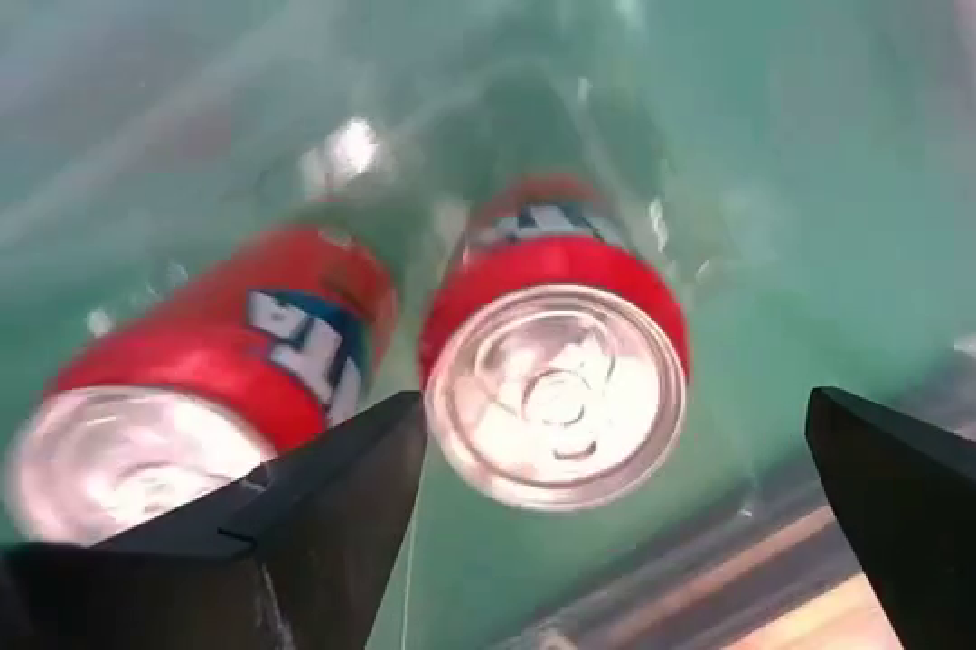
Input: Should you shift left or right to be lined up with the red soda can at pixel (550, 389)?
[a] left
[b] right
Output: [a]
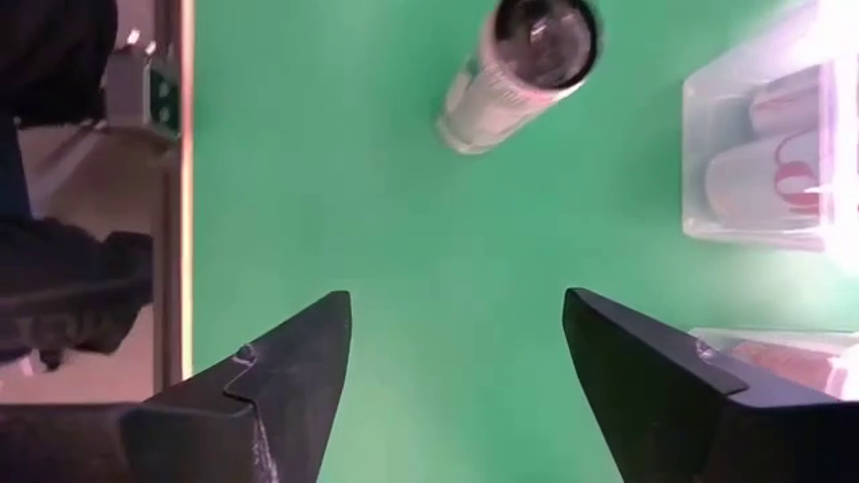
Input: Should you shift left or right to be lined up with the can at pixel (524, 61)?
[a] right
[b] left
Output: [a]
